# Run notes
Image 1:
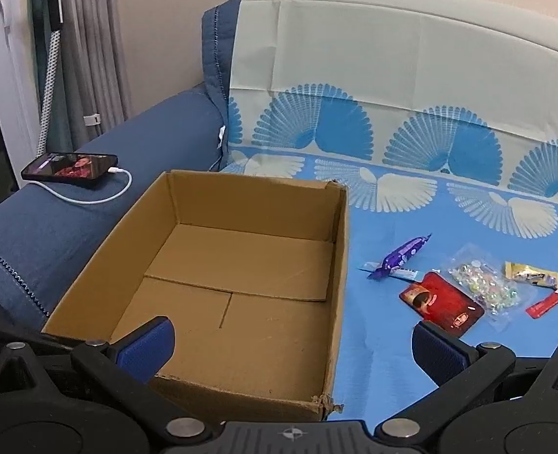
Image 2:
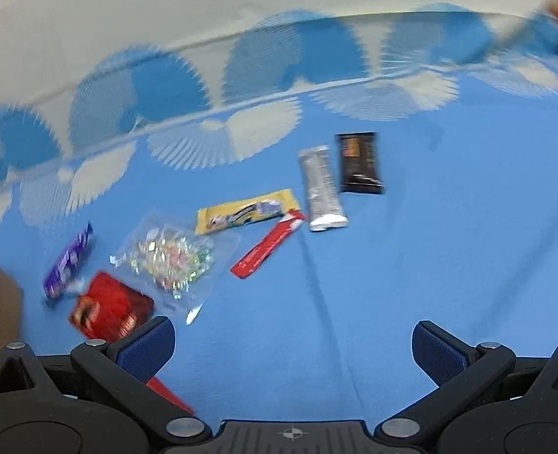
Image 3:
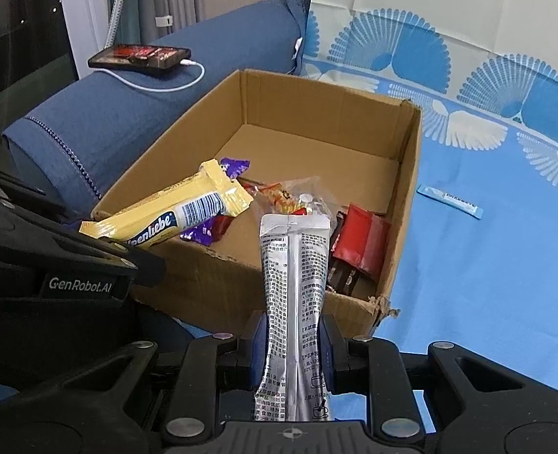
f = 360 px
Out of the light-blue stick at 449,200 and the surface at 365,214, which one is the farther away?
light-blue stick at 449,200
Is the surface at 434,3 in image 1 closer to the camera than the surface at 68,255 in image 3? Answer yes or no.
no
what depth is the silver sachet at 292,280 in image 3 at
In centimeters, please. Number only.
16.1
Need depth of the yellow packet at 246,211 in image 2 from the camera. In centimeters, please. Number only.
43.1
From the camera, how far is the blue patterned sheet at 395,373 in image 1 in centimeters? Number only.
40.9
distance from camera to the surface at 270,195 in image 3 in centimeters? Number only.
45.4
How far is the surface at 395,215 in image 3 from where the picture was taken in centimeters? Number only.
39.8
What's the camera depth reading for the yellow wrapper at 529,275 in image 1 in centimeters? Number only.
50.6
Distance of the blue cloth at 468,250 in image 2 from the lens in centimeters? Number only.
34.1
